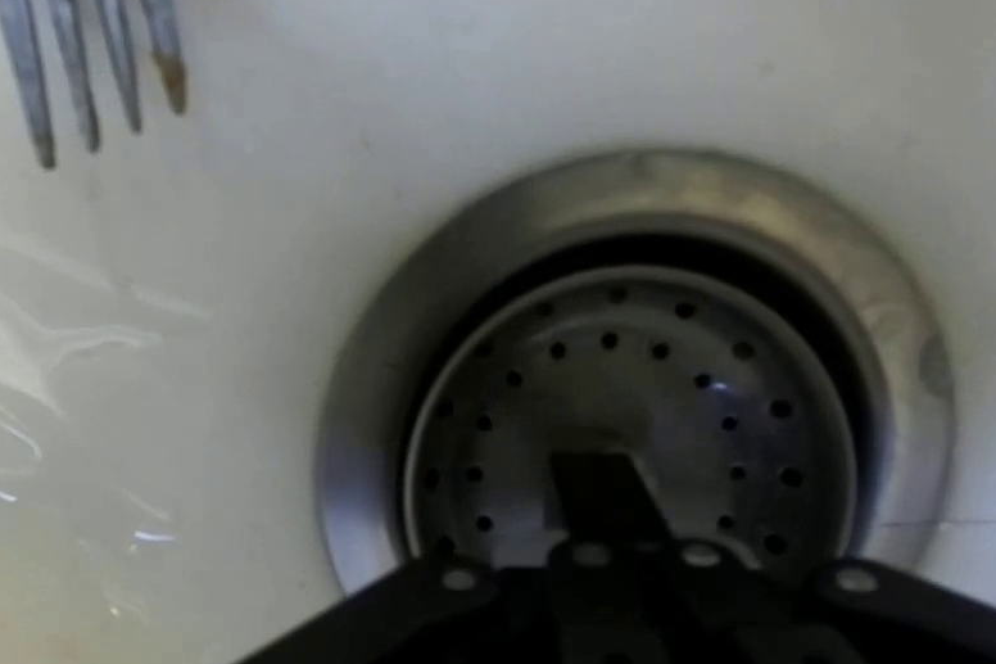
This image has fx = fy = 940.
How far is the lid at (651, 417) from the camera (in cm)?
16.2
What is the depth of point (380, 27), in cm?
14.2
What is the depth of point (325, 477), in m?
0.165
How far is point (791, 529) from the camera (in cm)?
17.0
